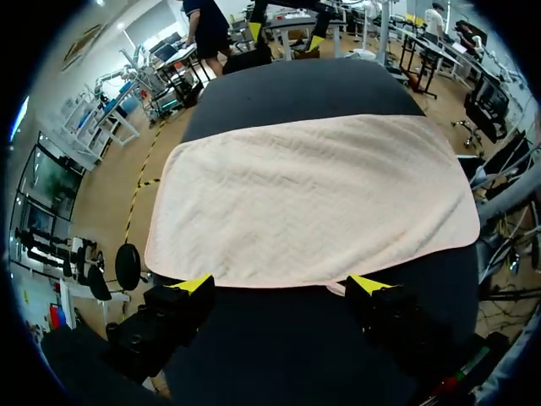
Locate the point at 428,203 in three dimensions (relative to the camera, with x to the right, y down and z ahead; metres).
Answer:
(0.268, -0.011, 0.234)

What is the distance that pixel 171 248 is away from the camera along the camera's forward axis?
289 millimetres

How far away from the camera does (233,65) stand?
4.089 ft

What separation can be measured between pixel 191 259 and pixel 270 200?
17.1 centimetres

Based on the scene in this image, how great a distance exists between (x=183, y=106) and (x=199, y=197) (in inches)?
88.03

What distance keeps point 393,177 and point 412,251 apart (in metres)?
0.133

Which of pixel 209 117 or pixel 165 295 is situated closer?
pixel 165 295

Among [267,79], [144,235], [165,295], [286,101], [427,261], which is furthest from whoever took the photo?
[144,235]

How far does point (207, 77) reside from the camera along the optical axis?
1.948 m

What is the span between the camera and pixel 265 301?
23.9 centimetres

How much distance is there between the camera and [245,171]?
319 millimetres

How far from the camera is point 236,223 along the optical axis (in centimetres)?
28.6

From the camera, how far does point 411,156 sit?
0.272 m

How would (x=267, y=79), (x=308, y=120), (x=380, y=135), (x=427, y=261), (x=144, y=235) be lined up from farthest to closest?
(x=144, y=235) → (x=267, y=79) → (x=308, y=120) → (x=380, y=135) → (x=427, y=261)

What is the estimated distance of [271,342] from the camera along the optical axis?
0.213 metres

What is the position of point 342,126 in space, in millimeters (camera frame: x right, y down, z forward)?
(134, -171, 324)

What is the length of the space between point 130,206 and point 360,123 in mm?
2049

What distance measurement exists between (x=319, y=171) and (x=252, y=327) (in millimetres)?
276

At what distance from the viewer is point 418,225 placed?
225 millimetres

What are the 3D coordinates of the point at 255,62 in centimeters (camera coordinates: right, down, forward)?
(-20.0, -133.5, 121.0)

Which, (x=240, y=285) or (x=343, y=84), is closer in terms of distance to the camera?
(x=240, y=285)

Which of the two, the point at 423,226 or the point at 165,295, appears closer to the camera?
the point at 165,295

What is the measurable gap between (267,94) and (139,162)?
2067 mm
